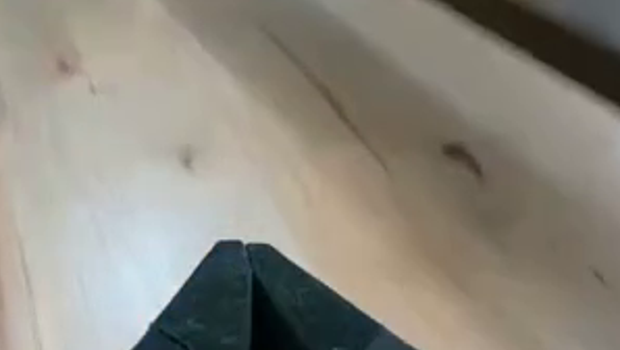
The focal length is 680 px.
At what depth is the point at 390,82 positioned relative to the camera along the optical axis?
305mm

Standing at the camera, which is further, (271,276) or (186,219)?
(186,219)

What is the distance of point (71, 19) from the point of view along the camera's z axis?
1.213 ft

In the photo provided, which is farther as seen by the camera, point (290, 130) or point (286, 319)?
point (290, 130)

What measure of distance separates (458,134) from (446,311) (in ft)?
0.273

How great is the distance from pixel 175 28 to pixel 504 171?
7.25 inches

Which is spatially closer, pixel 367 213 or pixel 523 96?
pixel 367 213

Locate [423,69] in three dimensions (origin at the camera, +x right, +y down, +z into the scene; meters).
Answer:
(0.048, -0.046, 0.310)

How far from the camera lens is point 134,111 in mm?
303

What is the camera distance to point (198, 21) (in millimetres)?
356

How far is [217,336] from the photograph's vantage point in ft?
0.237

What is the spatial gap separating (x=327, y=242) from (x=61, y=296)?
96mm

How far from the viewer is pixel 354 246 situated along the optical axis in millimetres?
239

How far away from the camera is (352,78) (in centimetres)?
30.9

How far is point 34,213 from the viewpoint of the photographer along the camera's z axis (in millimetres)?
258

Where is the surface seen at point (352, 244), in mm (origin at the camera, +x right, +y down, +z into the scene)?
(14, 24, 240)

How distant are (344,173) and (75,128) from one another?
0.125 meters

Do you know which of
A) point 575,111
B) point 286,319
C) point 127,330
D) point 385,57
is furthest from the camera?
point 385,57

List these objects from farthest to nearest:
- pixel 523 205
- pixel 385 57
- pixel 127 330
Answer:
pixel 385 57 > pixel 523 205 > pixel 127 330

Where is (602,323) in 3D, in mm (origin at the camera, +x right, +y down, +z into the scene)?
(83, 43, 215)

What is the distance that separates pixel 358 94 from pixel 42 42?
0.591ft

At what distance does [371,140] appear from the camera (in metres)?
0.278
